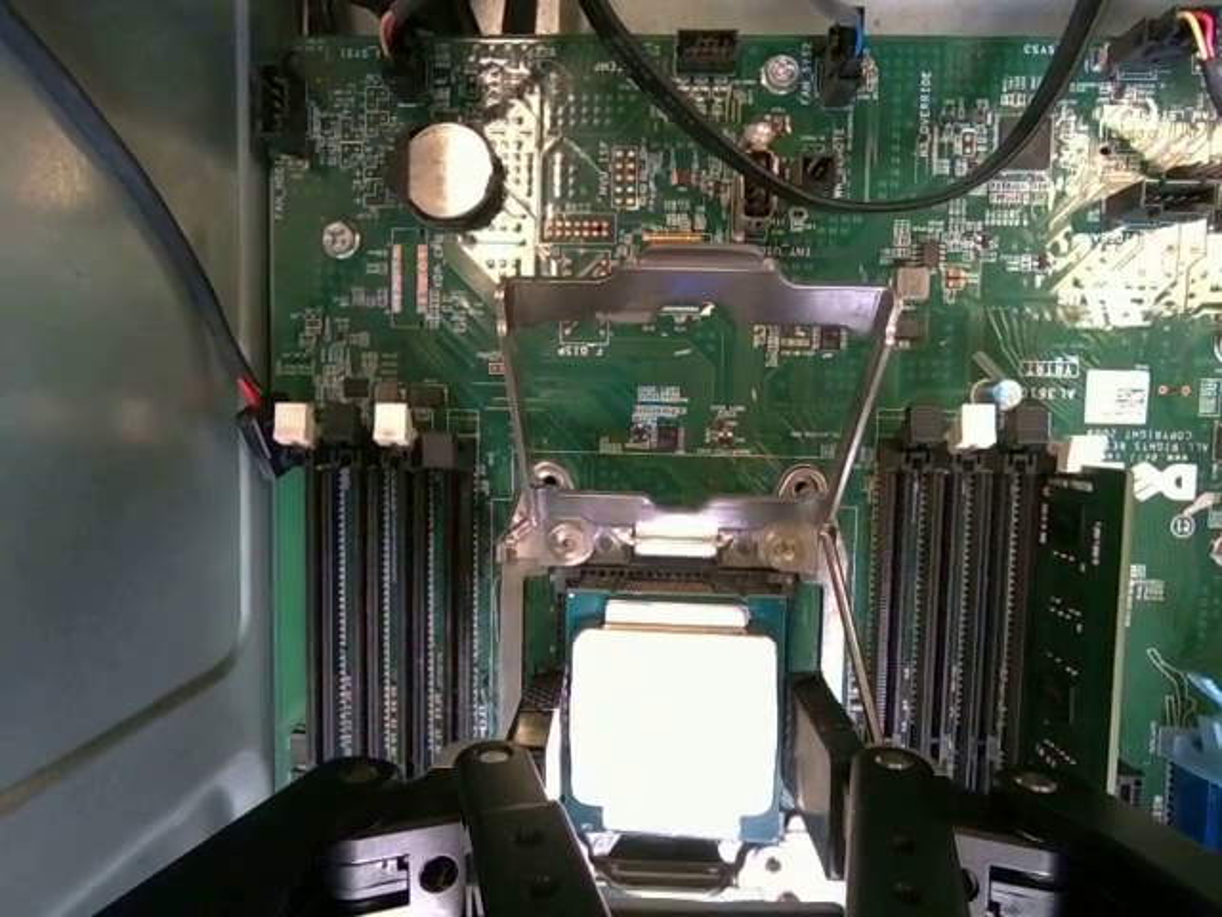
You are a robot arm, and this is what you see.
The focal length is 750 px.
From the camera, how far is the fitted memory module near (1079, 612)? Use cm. roughly 14.3 cm
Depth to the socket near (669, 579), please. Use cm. roughly 16.2 cm
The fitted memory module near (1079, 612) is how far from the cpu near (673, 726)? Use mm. roughly 81 mm
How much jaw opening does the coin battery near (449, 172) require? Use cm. roughly 2.4 cm
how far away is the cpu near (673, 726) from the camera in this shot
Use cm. roughly 14.8 cm
